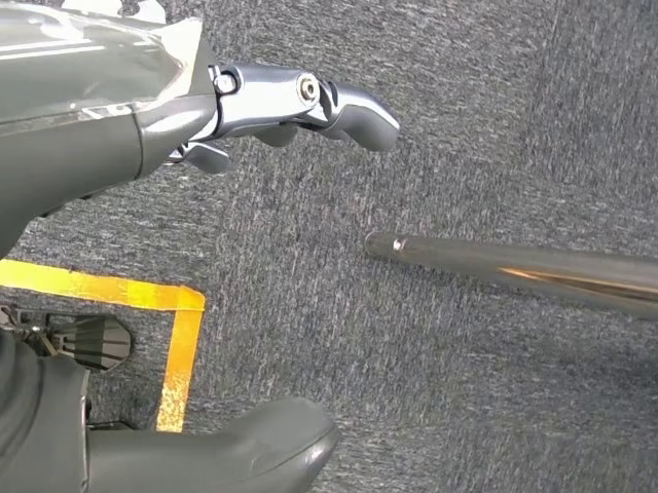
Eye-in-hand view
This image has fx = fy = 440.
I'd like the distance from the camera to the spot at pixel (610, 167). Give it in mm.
162

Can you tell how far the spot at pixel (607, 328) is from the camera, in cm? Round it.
18

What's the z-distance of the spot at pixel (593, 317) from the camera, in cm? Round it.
18

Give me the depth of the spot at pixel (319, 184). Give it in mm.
136

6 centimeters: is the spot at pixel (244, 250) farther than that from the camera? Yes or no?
Yes

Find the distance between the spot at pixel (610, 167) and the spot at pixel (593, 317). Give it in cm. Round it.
6

